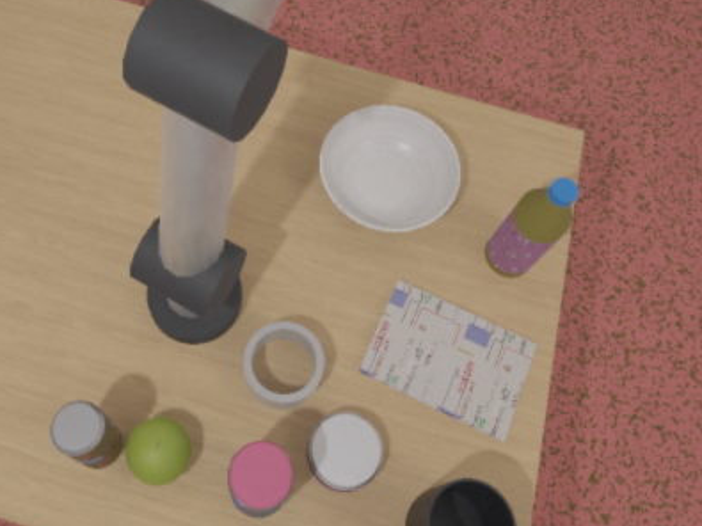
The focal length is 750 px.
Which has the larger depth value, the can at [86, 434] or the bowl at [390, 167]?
The bowl lies farther out.
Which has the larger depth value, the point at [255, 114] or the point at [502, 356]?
The point at [502, 356] lies farther out.
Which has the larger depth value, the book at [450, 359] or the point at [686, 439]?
The point at [686, 439] lies farther out.
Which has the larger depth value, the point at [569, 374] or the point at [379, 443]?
The point at [569, 374] lies farther out.
